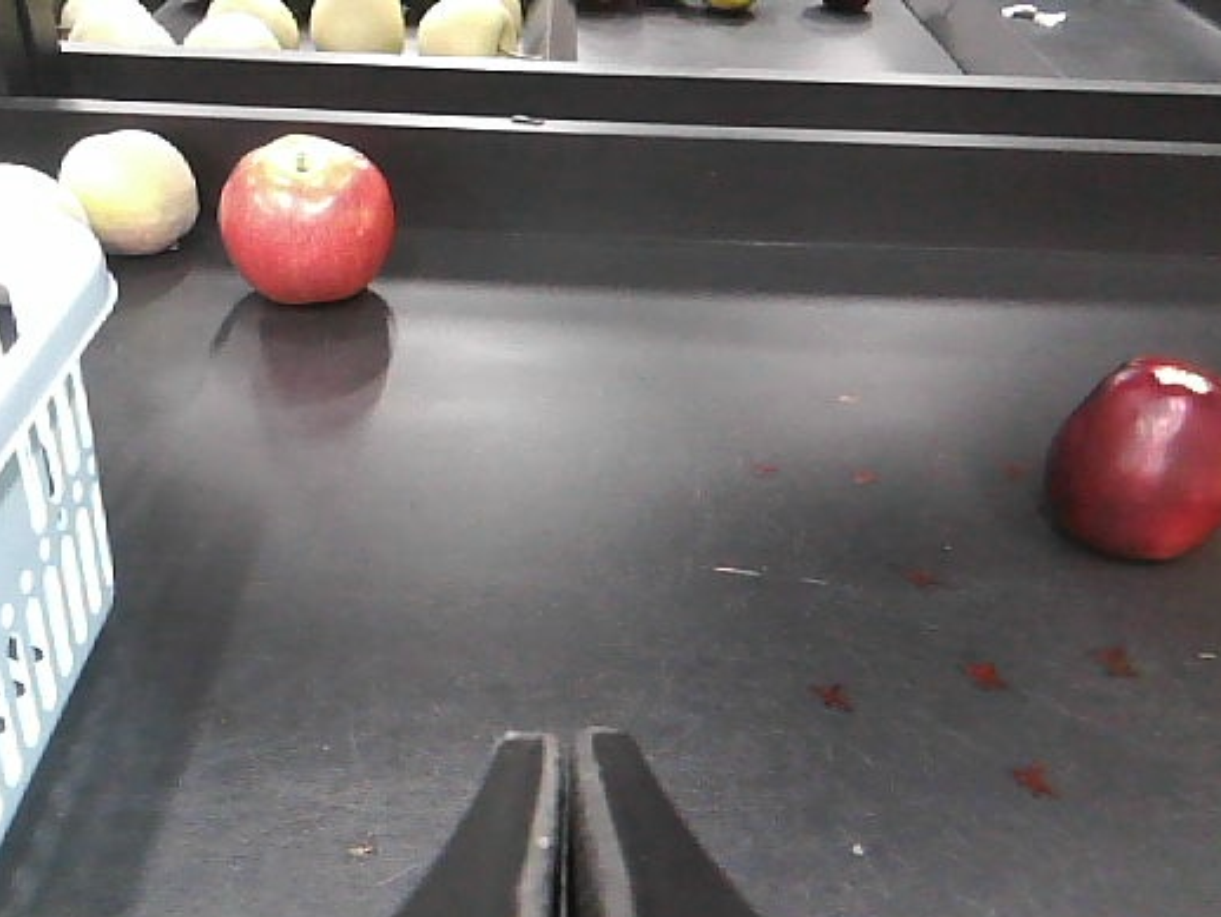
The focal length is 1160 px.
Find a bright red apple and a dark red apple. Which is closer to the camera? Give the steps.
Bright red apple: at (307, 206), depth: about 65.3 cm
Dark red apple: at (1144, 472), depth: about 49.0 cm
Depths: 49.0 < 65.3
Closer: dark red apple
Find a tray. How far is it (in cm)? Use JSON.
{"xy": [642, 458], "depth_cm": 58.4}
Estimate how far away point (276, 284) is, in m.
0.676
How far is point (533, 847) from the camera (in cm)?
9.1
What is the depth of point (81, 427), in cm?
40.6
